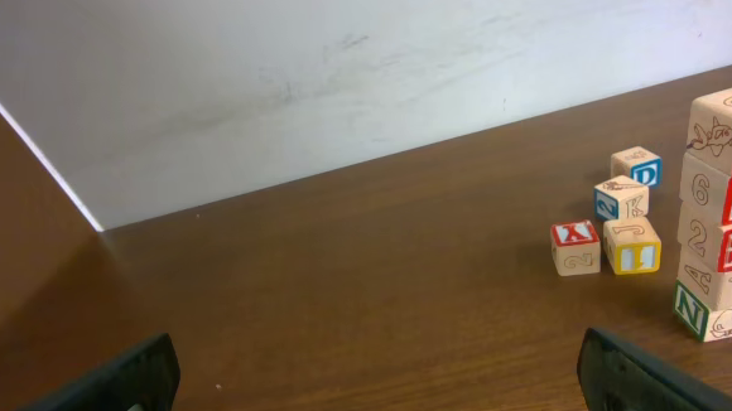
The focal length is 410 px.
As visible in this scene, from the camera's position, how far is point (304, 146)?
638mm

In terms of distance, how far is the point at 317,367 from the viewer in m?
0.321

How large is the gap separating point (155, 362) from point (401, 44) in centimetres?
54.1

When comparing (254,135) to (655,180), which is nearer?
(655,180)

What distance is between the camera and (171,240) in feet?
1.994

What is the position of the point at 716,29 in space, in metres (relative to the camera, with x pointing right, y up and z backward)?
(0.471, 0.236, -0.528)

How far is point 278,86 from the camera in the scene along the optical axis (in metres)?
0.592

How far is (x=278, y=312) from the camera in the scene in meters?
0.394

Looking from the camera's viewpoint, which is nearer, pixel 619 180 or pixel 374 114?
pixel 619 180

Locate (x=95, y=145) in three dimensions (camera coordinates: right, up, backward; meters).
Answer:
(-0.422, 0.094, -0.650)

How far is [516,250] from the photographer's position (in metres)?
0.364

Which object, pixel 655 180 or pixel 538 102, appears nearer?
pixel 655 180

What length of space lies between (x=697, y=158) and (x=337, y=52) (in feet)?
1.506

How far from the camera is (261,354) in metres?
0.351

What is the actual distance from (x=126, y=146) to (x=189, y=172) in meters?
0.100

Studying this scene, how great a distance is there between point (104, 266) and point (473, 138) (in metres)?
0.568

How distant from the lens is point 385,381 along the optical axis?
0.955 ft

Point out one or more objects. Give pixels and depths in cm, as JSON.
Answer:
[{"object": "white wall", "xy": [356, 68], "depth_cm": 57.5}, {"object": "yellow-marked block", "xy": [632, 246], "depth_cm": 28.9}]
